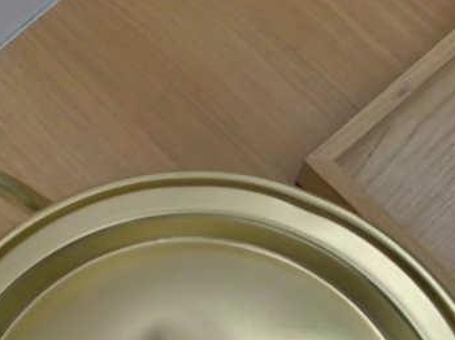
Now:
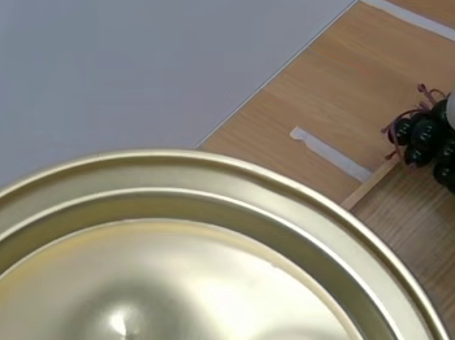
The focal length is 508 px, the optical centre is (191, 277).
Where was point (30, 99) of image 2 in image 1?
out of view
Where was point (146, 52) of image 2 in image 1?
out of view
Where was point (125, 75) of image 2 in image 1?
out of view
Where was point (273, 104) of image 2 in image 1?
out of view
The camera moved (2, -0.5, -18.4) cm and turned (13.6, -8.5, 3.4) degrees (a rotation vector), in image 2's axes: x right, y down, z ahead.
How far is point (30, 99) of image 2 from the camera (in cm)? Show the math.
Match in image 1: out of view, so can't triangulate
Estimated depth ≈ 50.1 cm
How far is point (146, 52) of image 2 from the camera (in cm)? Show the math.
Match in image 1: out of view, so can't triangulate
Estimated depth ≈ 48.2 cm
